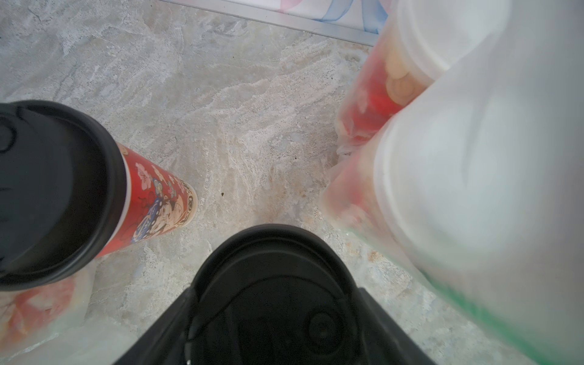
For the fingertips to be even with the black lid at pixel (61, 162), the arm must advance 2.4 centimeters.
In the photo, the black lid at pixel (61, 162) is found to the left of the gripper.
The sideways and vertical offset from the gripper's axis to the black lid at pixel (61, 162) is 10.0 centimeters left and 5.4 centimeters up.
